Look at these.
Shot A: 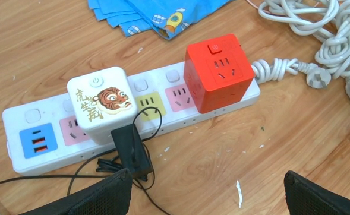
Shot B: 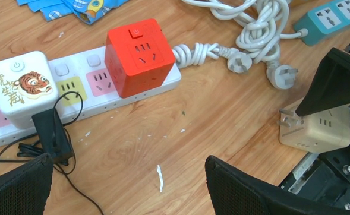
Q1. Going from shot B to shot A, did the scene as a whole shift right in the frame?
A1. yes

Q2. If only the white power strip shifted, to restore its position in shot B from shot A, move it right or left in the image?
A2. left

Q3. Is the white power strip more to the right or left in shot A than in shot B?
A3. right

